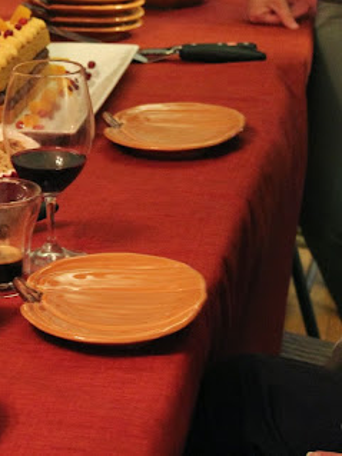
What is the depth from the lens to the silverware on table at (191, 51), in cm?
264.4
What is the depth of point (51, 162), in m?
1.99
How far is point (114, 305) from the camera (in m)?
1.87
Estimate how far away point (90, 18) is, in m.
2.82
